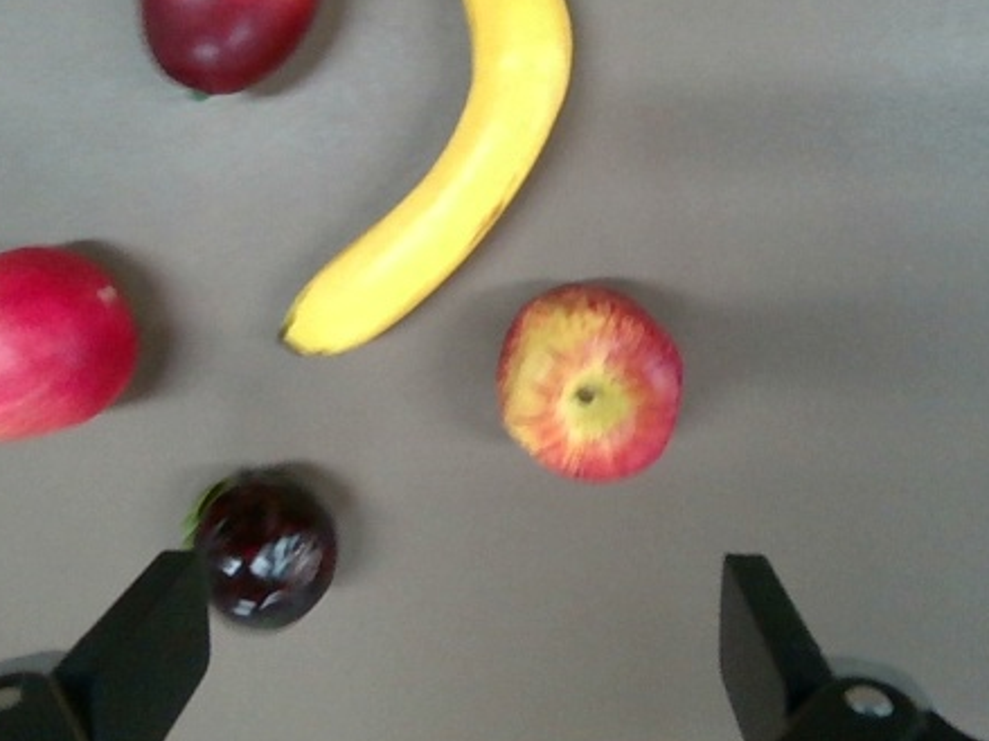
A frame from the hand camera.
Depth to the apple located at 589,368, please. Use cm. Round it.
31 cm
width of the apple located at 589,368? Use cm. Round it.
7 cm
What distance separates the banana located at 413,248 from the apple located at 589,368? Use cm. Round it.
8 cm
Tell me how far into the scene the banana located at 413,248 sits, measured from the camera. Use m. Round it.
0.33 m
